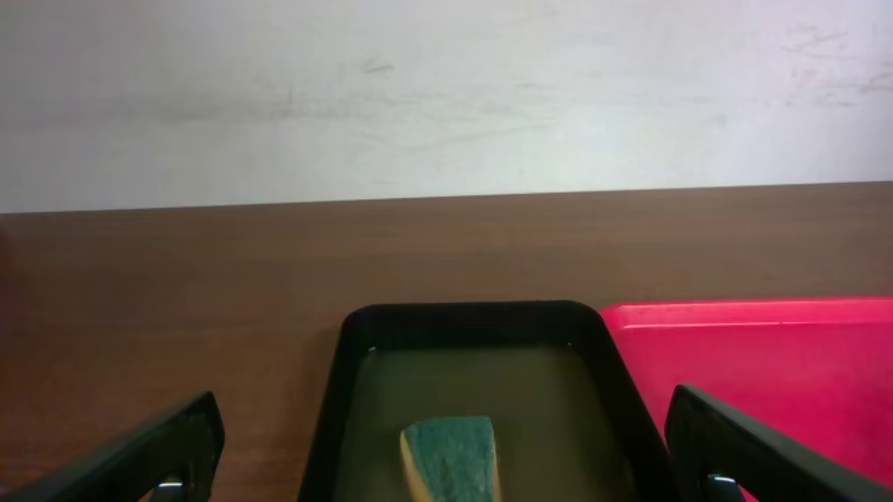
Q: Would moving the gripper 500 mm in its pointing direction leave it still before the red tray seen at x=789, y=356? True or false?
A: false
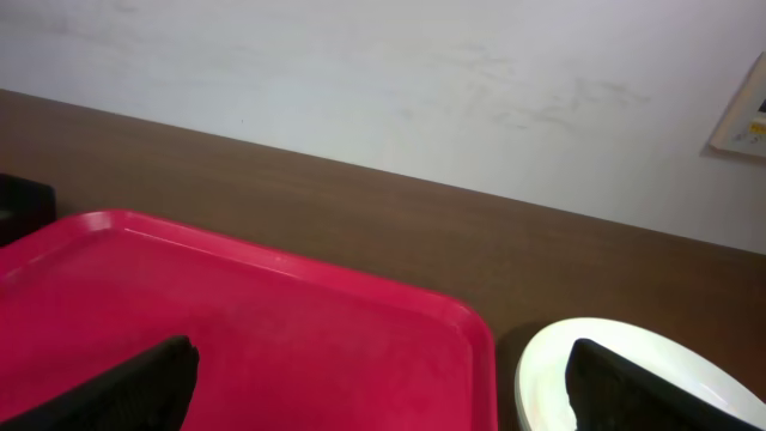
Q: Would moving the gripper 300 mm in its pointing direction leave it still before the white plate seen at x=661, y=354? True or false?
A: false
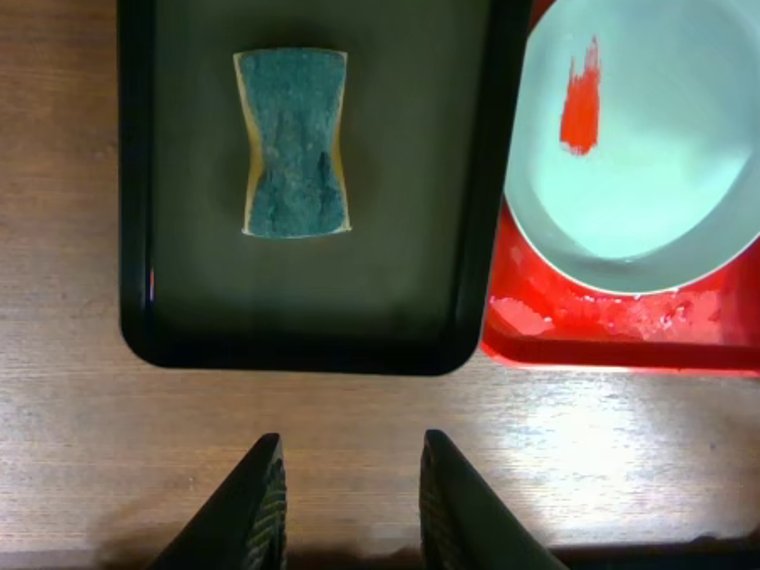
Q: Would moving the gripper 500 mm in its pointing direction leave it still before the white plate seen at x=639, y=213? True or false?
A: false
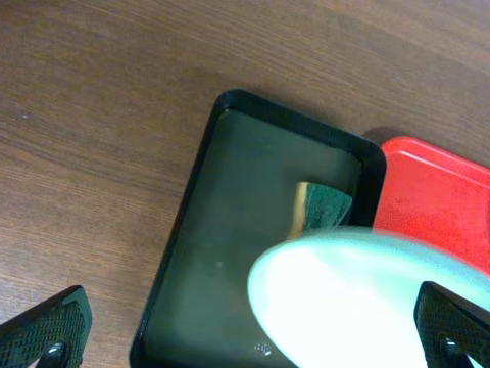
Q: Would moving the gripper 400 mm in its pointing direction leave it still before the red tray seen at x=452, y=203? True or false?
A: false
